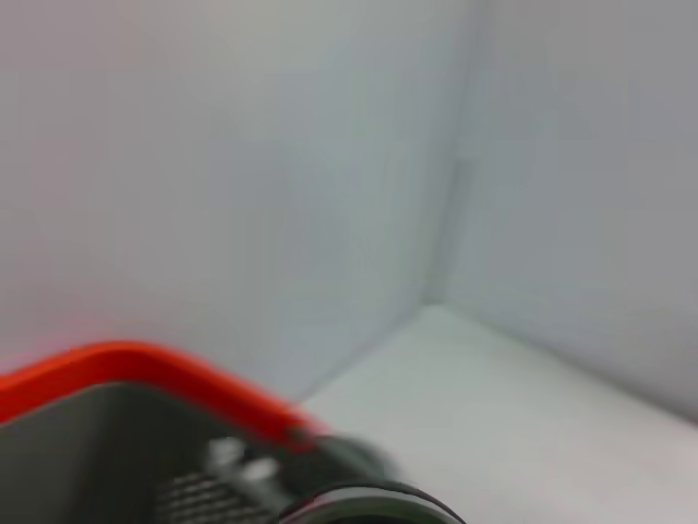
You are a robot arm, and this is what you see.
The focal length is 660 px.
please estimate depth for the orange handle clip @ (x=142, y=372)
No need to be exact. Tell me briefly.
385 mm, roughly.

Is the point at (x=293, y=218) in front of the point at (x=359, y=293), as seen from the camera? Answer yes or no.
Yes.

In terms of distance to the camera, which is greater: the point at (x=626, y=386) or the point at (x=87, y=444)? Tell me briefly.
the point at (x=626, y=386)

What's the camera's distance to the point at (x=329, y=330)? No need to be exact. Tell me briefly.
Roughly 679 mm from the viewpoint.

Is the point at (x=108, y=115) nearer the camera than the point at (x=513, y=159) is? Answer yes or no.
Yes.

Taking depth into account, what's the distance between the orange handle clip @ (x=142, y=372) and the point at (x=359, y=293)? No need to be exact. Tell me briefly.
About 349 mm, straight-line.

